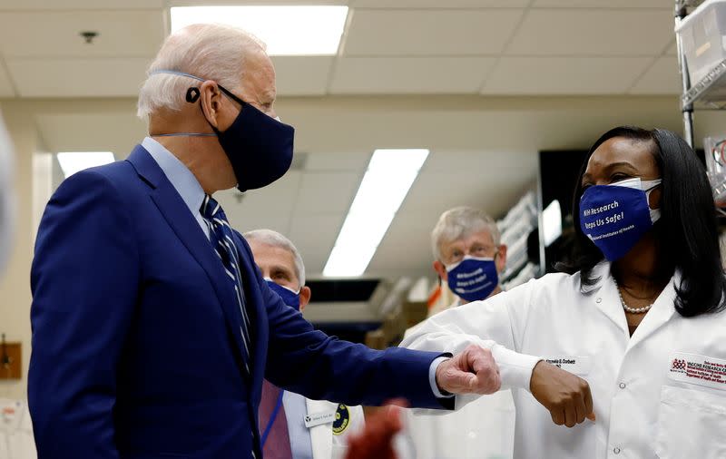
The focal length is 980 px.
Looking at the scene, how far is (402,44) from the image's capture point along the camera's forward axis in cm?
539

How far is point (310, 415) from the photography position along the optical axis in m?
2.72

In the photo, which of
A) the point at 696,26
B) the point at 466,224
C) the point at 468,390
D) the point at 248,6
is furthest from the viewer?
the point at 248,6

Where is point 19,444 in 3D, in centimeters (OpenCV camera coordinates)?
(-195, 122, 555)

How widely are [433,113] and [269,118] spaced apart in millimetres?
4396

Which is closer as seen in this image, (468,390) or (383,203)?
(468,390)

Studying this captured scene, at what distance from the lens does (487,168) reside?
7.54 meters

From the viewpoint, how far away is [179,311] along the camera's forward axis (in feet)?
4.84

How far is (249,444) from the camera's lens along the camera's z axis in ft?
5.08

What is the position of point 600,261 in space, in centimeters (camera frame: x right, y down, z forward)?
(52, 7, 216)

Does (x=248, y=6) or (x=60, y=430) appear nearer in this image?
(x=60, y=430)

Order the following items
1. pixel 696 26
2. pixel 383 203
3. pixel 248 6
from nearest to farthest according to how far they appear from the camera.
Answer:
pixel 696 26, pixel 248 6, pixel 383 203

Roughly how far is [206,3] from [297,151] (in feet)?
6.36

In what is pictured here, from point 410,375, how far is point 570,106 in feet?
15.2

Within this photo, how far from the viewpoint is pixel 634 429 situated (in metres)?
1.83

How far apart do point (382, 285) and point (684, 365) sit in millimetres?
10489

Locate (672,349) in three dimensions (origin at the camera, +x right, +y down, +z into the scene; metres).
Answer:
(0.59, 0.23, 1.87)

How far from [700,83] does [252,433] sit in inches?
78.6

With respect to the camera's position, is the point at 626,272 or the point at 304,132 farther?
the point at 304,132

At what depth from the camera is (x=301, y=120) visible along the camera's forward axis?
6.16m

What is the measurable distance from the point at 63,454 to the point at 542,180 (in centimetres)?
586

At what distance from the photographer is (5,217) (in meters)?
0.55

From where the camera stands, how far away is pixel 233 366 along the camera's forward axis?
60.3 inches
